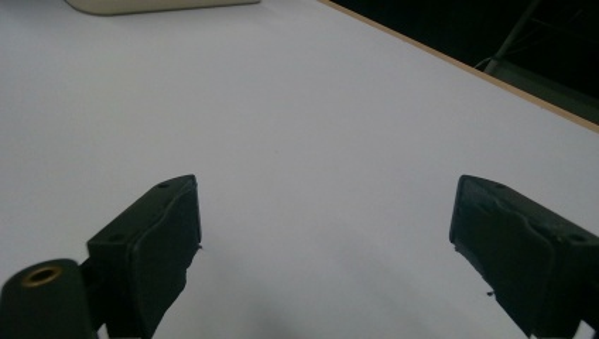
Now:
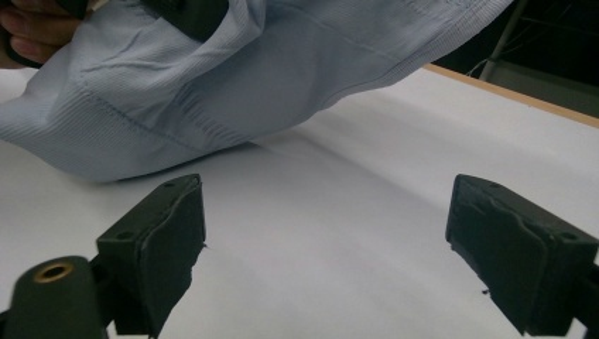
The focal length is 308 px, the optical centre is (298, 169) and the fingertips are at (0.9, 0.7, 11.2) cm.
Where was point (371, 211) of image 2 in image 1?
[374, 205]
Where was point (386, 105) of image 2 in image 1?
[388, 95]
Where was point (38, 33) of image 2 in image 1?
out of view
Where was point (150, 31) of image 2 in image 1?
out of view
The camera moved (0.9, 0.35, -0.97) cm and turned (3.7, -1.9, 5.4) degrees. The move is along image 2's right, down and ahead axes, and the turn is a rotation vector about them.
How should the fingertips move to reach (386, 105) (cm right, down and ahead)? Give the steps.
In image 1: (388, 95)
Lens distortion: small, but the parallax is too slight for a reliable depth
Depth by eye: about 33.8 cm
Right of the camera = (x - centre x) * depth / focal length = (386 - 298) * 33.8 / 308 = 9.7 cm
Down from the camera = (y - centre y) * depth / focal length = (105 - 169) * 33.8 / 308 = -7.0 cm
From the fingertips = (right, down, depth) - fingertips = (9.7, -7.0, 33.8) - (0.9, 0.7, 11.2) = (8.8, -7.7, 22.6) cm
Between the fingers? no
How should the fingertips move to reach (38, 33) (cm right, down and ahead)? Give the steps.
In image 1: out of view, so can't triangulate
Depth by eye: about 18.3 cm
Right of the camera: about -15.6 cm
Down from the camera: about -8.2 cm
From the fingertips = (right, down, depth) - fingertips = (-15.6, -8.2, 18.3) - (0.9, 0.7, 11.2) = (-16.5, -8.9, 7.1) cm
Between the fingers? no
